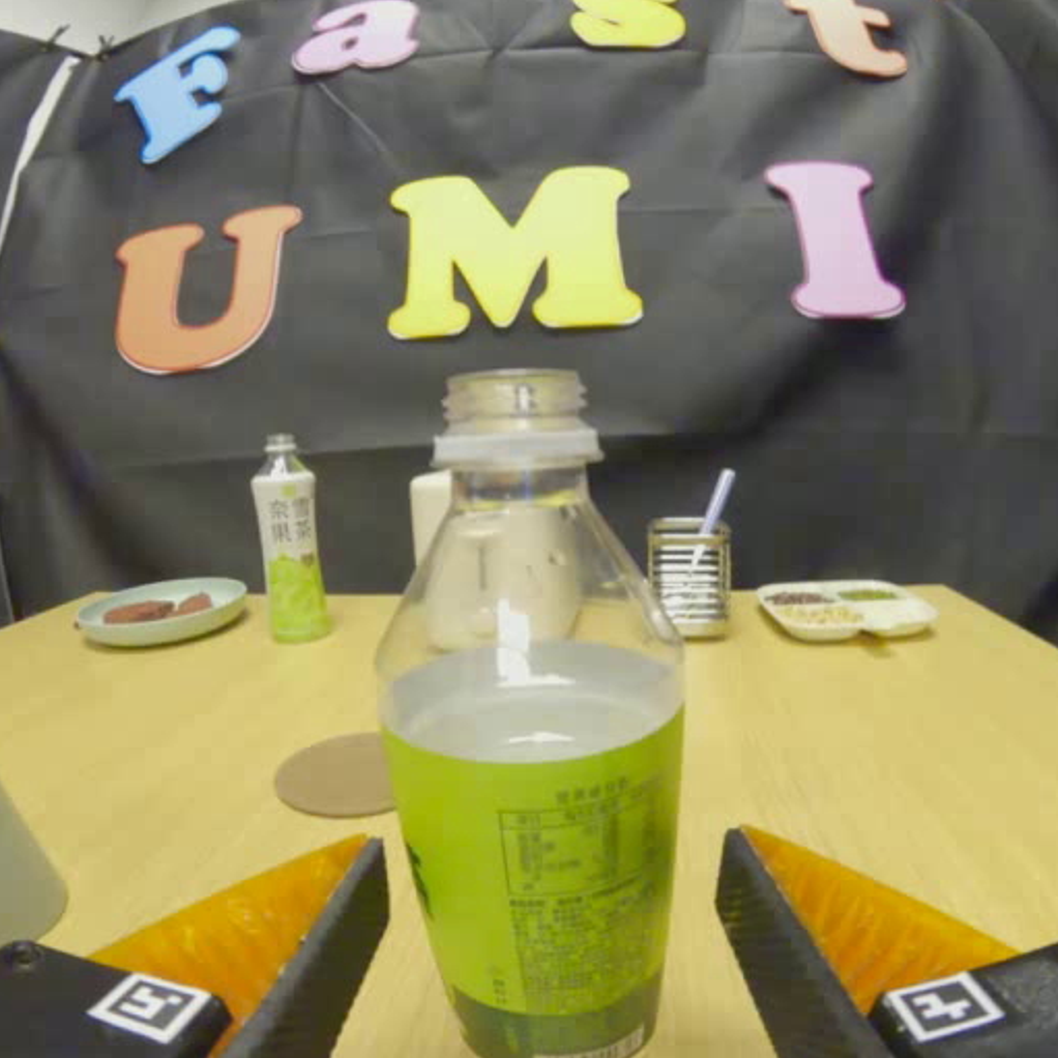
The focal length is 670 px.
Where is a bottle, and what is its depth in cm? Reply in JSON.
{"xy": [529, 651], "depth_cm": 11.8}
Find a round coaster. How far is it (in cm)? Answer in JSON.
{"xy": [336, 785], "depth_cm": 32.9}
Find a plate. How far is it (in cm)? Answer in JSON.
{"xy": [123, 634], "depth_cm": 56.8}
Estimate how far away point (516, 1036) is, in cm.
12.5
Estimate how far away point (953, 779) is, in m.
0.29
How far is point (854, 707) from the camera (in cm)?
40.2
